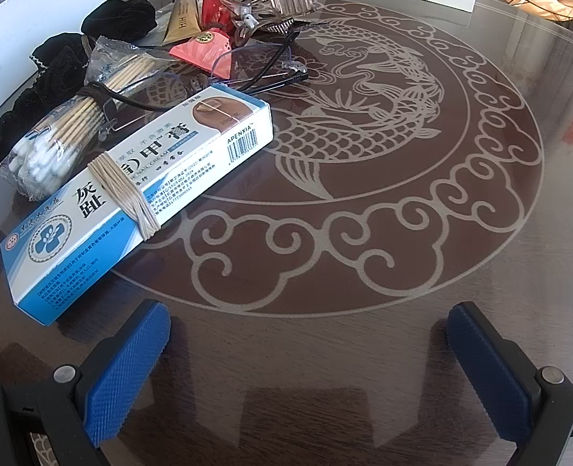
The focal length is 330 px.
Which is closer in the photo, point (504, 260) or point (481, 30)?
point (504, 260)

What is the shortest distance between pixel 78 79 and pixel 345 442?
240mm

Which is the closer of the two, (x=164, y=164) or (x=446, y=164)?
(x=164, y=164)

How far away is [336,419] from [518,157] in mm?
171

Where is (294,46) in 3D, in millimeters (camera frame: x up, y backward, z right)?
(143, -225, 5)

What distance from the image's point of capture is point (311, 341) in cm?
11.3

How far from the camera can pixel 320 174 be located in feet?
0.503

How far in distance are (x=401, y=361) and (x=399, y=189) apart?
78 millimetres

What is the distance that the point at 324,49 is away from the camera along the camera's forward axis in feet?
0.727

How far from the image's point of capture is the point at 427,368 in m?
0.104

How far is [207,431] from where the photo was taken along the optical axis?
9.7cm

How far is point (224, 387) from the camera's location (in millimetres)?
105

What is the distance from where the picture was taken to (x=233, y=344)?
114 mm

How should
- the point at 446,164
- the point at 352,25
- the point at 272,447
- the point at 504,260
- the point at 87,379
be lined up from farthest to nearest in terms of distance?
the point at 352,25, the point at 446,164, the point at 504,260, the point at 272,447, the point at 87,379

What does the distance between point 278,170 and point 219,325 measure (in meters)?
0.078

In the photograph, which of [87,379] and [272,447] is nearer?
[87,379]

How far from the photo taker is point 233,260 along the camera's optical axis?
132mm

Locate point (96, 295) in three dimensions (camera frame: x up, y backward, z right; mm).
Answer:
(-28, -125, -83)

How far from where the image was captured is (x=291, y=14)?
20.1 cm

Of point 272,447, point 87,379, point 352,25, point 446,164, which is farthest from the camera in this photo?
point 352,25

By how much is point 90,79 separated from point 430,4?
37.1cm

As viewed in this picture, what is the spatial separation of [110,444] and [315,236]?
0.120 metres

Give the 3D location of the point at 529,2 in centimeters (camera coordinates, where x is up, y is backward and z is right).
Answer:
(121.9, -106.7, 130.0)
